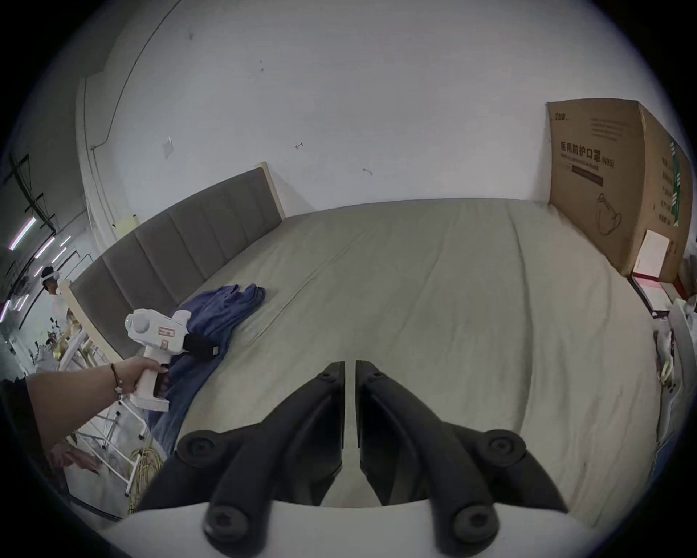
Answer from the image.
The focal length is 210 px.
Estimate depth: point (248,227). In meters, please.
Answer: Around 0.966 m
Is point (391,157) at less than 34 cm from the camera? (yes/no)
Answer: No
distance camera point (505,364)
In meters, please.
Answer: Around 0.225 m
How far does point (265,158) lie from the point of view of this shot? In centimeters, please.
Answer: Around 103.8 cm
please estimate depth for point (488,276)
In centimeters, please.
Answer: Around 37.7 cm
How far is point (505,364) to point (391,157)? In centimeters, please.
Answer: Around 92.6 cm
